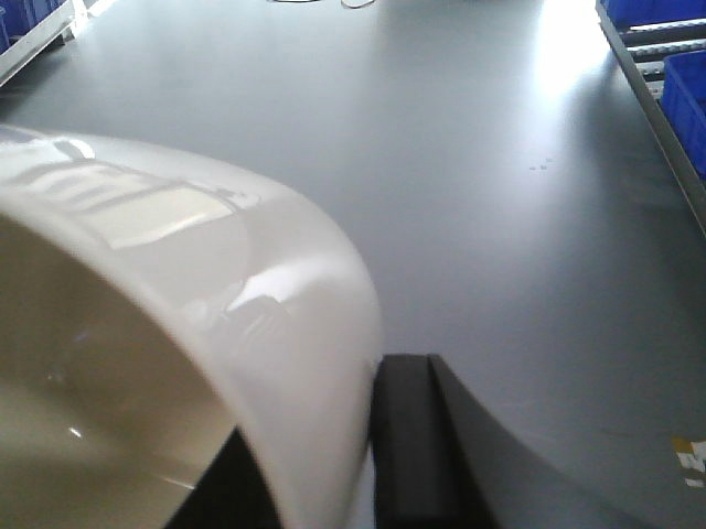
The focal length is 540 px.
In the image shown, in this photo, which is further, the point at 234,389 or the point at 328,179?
the point at 328,179

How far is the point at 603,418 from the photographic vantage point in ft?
3.75

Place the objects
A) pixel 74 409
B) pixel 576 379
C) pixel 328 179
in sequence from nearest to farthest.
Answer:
1. pixel 74 409
2. pixel 576 379
3. pixel 328 179

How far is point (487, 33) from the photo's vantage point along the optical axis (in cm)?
252.5

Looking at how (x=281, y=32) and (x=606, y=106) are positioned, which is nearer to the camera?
(x=606, y=106)

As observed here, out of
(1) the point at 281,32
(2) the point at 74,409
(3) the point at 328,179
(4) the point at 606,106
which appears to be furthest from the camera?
(1) the point at 281,32

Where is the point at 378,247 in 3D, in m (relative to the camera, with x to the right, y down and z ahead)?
(0.069, 0.005, 1.552)

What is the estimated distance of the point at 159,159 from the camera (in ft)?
0.36

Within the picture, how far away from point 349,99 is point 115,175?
2140 mm

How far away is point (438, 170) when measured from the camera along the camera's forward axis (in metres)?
1.80

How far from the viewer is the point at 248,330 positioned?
3.12 inches

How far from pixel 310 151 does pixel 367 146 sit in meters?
0.20

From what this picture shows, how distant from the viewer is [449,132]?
195.7cm

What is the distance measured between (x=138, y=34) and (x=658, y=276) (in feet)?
8.24

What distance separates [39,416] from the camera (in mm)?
149

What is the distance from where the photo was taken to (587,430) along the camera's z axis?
3.688 feet

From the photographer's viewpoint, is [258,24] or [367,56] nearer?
[367,56]

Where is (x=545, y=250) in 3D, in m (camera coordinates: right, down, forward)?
(0.523, 0.014, 1.511)

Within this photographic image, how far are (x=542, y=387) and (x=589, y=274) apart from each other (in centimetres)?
38.9

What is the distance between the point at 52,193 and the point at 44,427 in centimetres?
9.5

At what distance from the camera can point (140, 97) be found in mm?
2253

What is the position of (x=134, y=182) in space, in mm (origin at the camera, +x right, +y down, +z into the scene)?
(-38, -11, 96)

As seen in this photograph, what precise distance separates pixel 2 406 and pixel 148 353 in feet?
0.15
